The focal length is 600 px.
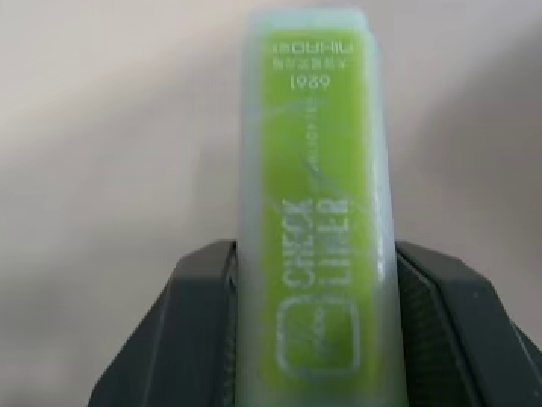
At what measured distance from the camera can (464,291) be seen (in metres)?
0.074

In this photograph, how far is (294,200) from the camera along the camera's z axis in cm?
8.9

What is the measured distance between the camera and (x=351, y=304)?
0.267 feet

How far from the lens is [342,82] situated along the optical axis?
101 millimetres

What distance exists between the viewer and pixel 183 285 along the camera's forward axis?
76mm

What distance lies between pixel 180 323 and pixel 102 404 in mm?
12

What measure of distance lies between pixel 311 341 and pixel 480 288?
0.90 inches

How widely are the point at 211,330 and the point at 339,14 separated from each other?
0.066m

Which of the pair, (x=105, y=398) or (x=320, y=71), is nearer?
(x=105, y=398)

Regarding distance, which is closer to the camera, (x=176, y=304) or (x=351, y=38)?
(x=176, y=304)

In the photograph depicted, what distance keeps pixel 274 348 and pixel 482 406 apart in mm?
29

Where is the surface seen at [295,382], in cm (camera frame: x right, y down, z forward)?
(0.3, 2.3, 7.8)

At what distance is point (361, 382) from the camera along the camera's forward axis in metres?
0.077

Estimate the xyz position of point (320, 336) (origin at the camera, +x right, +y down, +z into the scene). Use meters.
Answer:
(0.007, 0.018, 0.080)

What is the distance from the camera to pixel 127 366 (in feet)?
0.212

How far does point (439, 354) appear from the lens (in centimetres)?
6.8

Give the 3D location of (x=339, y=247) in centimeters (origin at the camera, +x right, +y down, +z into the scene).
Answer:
(1.0, 0.6, 8.5)

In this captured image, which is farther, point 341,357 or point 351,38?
point 351,38

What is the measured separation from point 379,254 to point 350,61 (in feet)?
0.119

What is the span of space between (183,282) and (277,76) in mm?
42

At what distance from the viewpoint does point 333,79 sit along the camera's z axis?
0.332ft
